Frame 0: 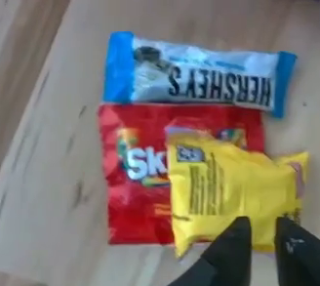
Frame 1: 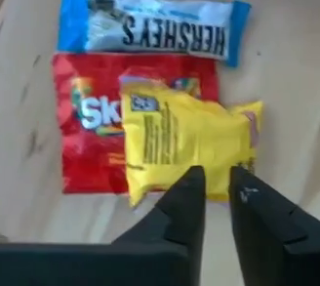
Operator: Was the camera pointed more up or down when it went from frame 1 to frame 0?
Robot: up
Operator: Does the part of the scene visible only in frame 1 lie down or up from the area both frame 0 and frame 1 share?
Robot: down
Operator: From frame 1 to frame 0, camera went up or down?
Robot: up
